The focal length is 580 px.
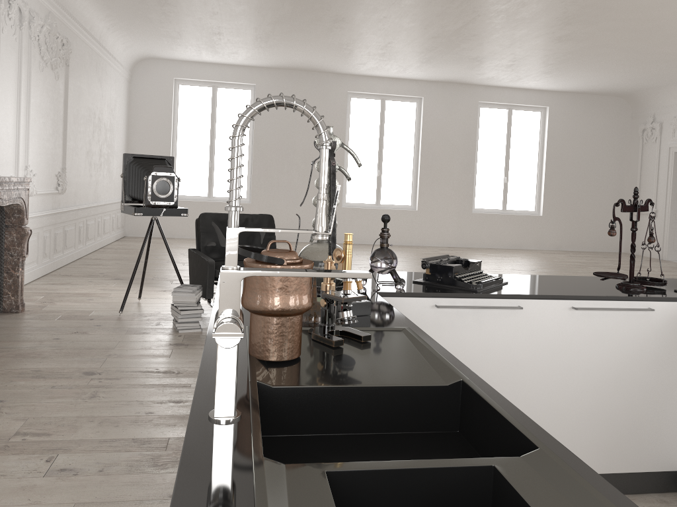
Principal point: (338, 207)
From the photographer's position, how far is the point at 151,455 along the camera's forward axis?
2.74 m

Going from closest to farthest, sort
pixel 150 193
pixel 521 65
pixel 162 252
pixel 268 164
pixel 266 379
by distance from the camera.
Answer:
1. pixel 266 379
2. pixel 150 193
3. pixel 162 252
4. pixel 521 65
5. pixel 268 164

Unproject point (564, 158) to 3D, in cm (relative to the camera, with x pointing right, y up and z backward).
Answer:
(547, 118, -1413)

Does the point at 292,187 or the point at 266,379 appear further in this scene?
the point at 292,187

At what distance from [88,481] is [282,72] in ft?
36.8

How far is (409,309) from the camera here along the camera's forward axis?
93.7 inches

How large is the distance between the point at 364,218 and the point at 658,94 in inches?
285

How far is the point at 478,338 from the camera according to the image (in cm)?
243

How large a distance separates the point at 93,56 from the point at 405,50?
5.29 meters

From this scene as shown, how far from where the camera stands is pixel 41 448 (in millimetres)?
2751

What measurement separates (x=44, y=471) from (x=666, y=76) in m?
12.7

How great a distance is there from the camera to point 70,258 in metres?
8.41

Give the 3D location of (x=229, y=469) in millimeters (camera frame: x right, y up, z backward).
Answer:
(-158, -382, -848)

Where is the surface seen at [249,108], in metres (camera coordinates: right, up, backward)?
(-0.15, 0.17, -1.02)

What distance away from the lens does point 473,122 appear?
1370cm

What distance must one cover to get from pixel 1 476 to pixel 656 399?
286cm

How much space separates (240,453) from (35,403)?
294cm

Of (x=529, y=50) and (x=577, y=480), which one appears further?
(x=529, y=50)

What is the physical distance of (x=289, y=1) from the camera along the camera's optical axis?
26.5 feet

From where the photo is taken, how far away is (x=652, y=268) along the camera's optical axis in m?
11.4

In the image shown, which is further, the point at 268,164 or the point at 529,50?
the point at 268,164

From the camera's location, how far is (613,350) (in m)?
2.54

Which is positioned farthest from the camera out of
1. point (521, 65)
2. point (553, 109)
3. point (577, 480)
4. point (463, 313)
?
point (553, 109)
